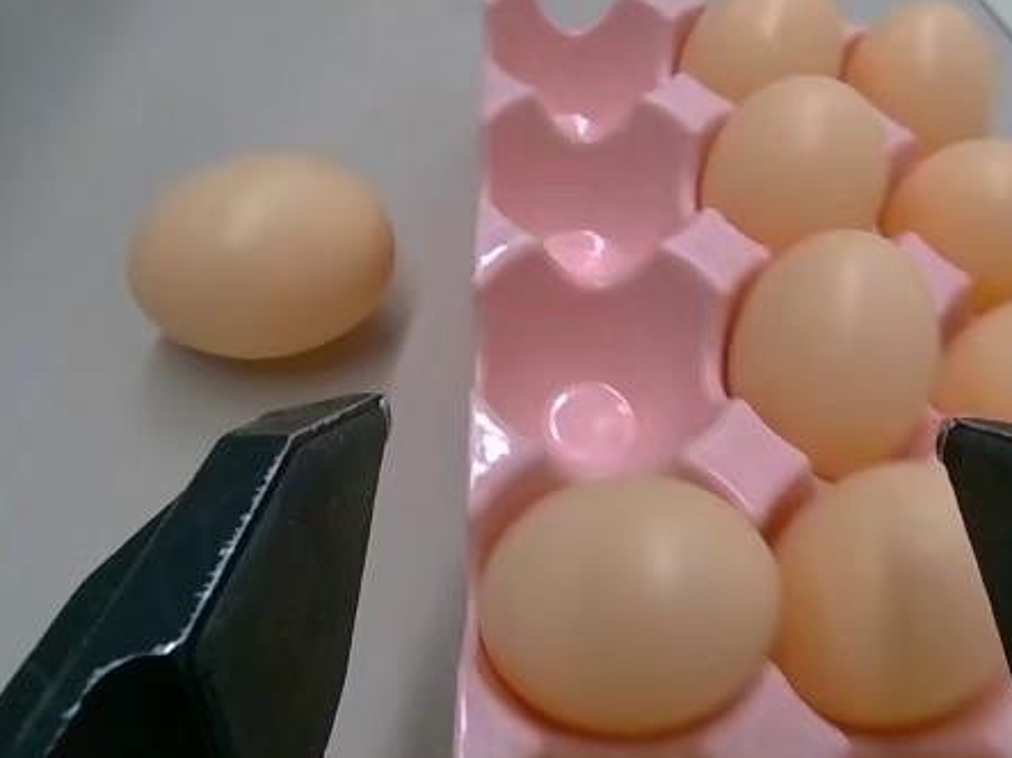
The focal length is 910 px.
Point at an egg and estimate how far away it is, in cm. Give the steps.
Location: (263, 256)
Opposite edges: (131, 256), (394, 256)
Size in pixels = 394 - 131 = 263 px
True size ≈ 4.8 cm
Depth = focal length × true size / size in pixels = 910 × 4.8 / 263 = 16.6 cm
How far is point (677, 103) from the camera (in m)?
0.21
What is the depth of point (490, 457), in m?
0.15
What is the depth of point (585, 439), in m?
0.18
